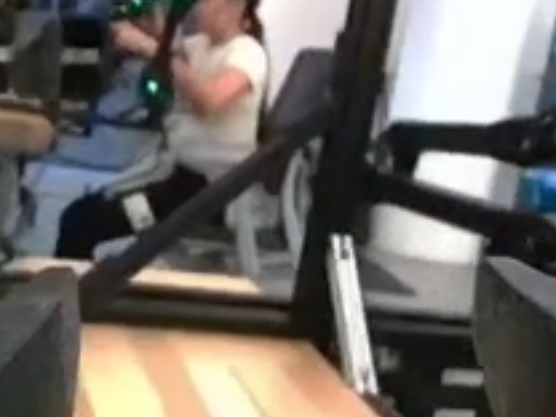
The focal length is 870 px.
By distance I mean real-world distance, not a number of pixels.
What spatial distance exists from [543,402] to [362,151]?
73.6 cm

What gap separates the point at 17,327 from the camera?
3.31 inches

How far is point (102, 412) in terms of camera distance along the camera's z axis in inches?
24.14

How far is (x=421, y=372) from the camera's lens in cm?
89.4

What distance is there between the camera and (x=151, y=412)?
2.070ft

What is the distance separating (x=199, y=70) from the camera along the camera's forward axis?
86.74 inches

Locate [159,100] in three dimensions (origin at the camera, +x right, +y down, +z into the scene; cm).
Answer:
(-31.3, -28.3, 222.9)

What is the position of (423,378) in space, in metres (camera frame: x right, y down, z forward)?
(0.142, 0.168, 0.896)

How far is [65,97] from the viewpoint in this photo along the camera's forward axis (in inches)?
23.57

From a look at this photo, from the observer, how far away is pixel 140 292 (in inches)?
32.77

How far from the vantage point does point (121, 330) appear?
2.543 ft

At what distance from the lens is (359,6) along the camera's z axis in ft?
2.603

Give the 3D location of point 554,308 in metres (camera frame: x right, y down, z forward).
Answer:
(0.028, 0.010, 0.092)
